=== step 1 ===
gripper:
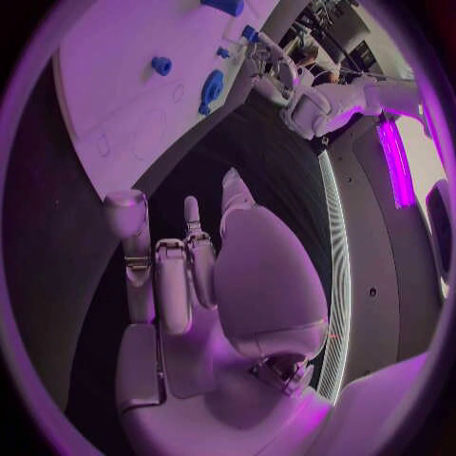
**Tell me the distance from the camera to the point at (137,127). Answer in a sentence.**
The point at (137,127) sits 10.6 centimeters from the camera.

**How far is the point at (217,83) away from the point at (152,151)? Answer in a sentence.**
Taking depth into account, the point at (217,83) and the point at (152,151) are 15.1 centimeters apart.

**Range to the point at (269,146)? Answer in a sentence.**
Along the camera's viewing axis, the point at (269,146) is 125.0 centimeters out.

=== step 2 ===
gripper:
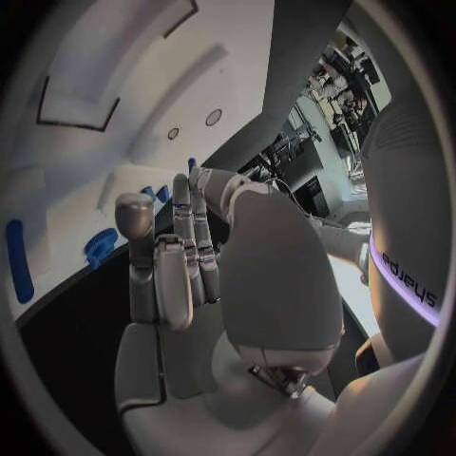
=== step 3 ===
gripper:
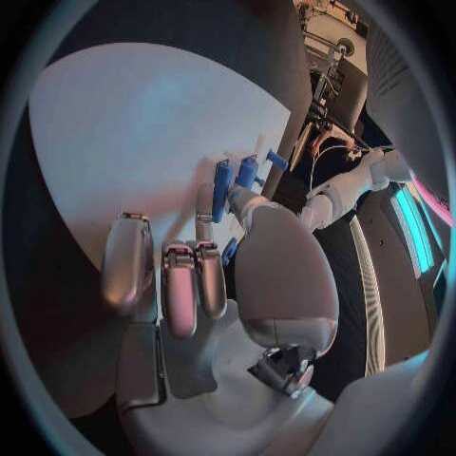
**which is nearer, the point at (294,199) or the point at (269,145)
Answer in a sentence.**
Measured from the camera, the closer of the point at (294,199) and the point at (269,145) is the point at (269,145).

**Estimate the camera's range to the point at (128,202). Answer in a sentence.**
The z-distance from the camera to the point at (128,202) is 7.0 centimeters.

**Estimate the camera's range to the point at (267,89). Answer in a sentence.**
From the viewpoint of this photo, the point at (267,89) is 12.8 centimeters away.

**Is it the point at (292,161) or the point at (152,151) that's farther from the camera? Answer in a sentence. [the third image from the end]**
Checking the point at (292,161) against the point at (152,151), the farther from the camera turns out to be the point at (292,161).

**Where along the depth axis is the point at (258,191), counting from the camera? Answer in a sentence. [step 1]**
From the look of it, the point at (258,191) is 98.6 centimeters from the camera.

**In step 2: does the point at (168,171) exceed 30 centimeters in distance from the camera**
Nope

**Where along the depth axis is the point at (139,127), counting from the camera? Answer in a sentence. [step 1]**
Along the camera's viewing axis, the point at (139,127) is 10.7 centimeters out.

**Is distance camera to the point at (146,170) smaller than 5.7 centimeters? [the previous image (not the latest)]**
Nope

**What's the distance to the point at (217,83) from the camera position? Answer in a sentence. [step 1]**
The point at (217,83) lies at roughly 17.8 centimeters from the camera.

